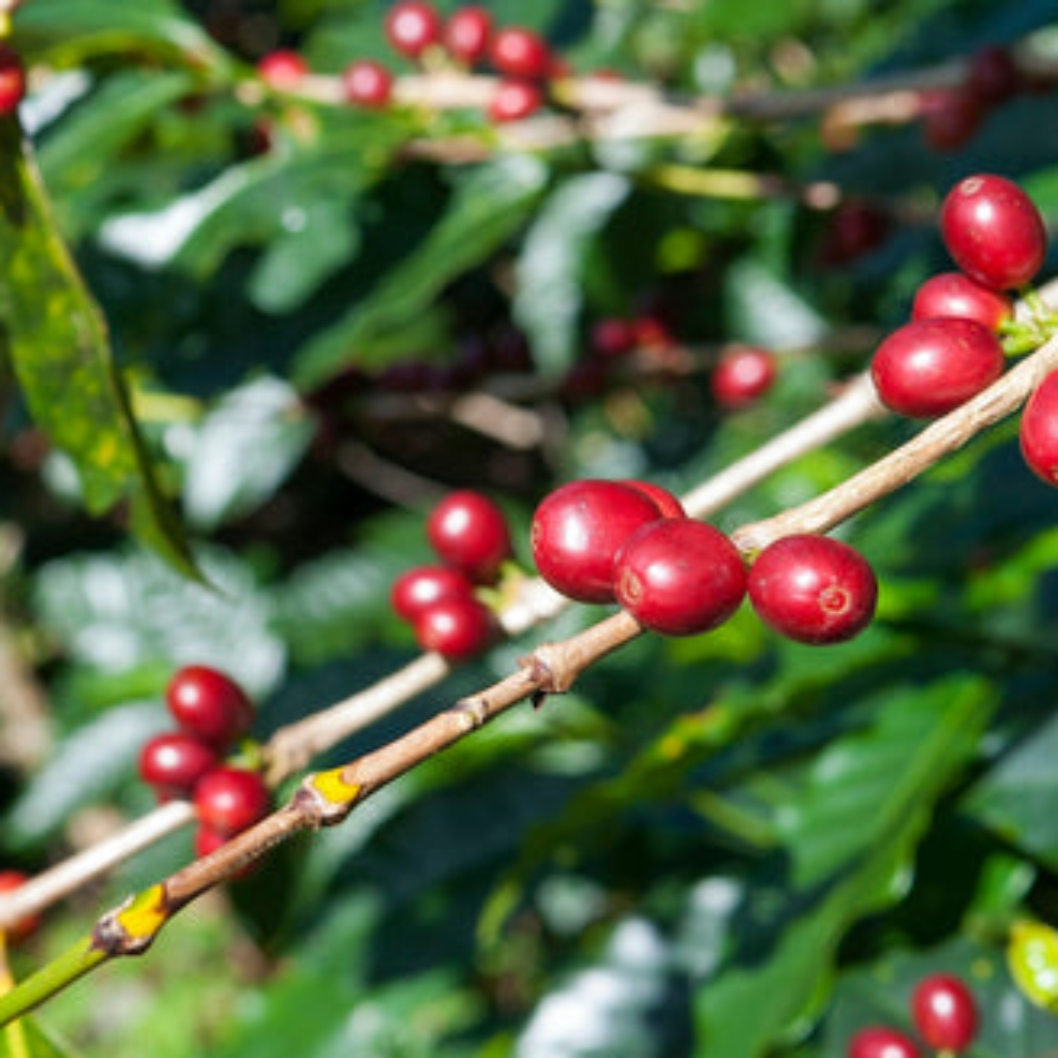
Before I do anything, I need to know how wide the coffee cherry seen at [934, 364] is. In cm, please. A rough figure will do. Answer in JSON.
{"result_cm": 1}

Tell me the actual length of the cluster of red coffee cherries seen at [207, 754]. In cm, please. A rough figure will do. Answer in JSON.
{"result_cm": 3}

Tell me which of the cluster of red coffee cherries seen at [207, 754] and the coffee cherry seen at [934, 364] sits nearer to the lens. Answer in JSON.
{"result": "coffee cherry"}

